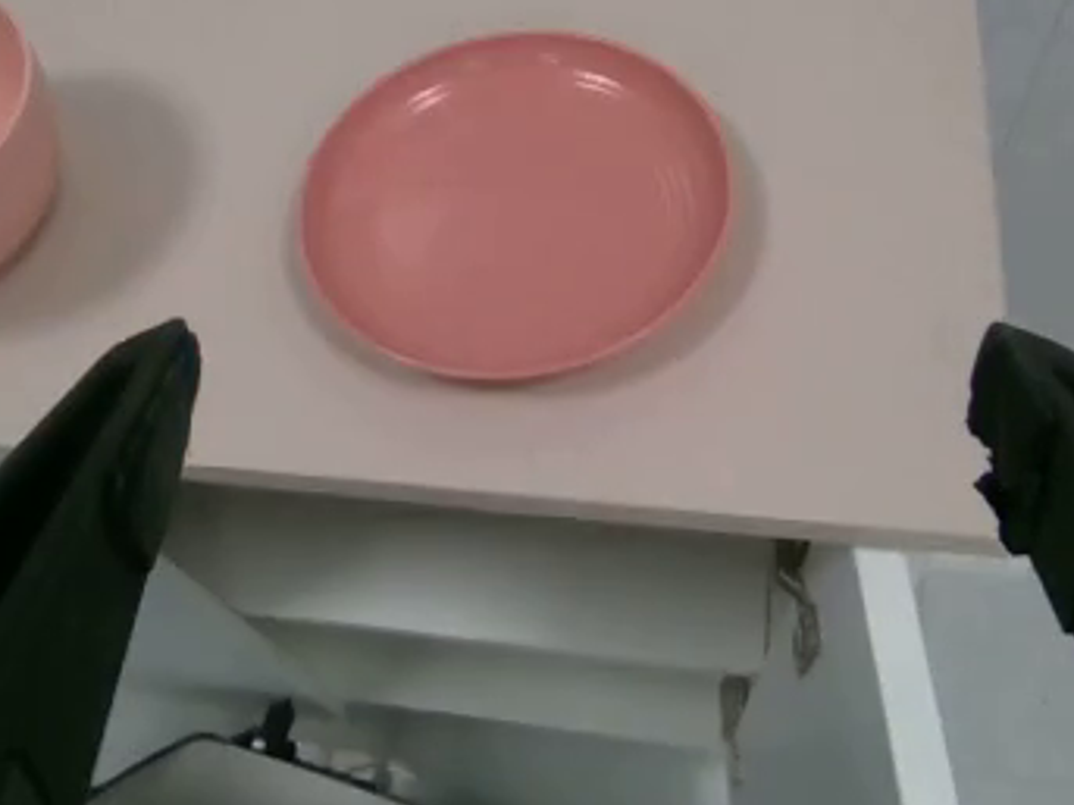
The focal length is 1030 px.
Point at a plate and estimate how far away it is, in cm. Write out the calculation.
Position in the image: (511, 198)
Opposite edges: (299, 208), (731, 208)
Size in pixels = 731 - 299 = 432 px
Physical size: about 17.0 cm
Distance = focal length * physical size / size in pixels = 1030 * 17.0 / 432 = 40.5 cm
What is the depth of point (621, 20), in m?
0.462
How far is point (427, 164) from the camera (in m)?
0.432
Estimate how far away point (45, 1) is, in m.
0.523
